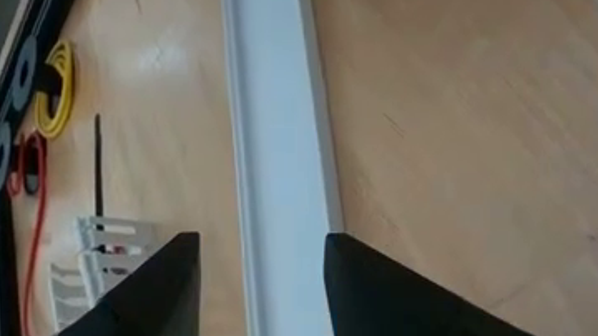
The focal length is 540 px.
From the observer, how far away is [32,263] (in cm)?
46.3

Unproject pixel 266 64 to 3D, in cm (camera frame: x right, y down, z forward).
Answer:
(-1.6, -4.9, 25.2)

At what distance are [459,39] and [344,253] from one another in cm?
10.8

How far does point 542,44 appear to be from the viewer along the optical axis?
16.0 centimetres

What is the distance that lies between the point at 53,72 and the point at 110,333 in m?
0.449

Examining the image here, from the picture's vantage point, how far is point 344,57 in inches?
8.47

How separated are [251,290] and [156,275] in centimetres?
15.9

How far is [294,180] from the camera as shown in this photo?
0.227m

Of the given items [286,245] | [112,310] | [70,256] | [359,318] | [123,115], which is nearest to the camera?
[112,310]

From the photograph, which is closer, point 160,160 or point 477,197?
point 477,197

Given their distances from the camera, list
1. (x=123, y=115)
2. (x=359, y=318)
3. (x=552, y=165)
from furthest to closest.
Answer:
(x=123, y=115)
(x=552, y=165)
(x=359, y=318)

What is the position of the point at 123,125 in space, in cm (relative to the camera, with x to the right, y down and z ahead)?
(-12.1, -2.9, 35.9)

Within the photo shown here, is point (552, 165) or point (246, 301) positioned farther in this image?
point (246, 301)

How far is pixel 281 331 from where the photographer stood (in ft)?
0.719

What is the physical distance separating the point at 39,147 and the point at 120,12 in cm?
17.1

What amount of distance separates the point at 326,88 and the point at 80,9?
334 millimetres

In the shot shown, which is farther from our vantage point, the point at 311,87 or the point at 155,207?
the point at 155,207

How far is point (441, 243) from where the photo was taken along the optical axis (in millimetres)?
174

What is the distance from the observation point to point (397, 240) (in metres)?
0.185

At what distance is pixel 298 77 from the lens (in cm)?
23.4

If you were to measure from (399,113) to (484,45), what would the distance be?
3.5 cm

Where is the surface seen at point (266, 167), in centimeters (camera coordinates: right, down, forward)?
(-1.5, 0.0, 24.1)

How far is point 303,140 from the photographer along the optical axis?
0.741ft
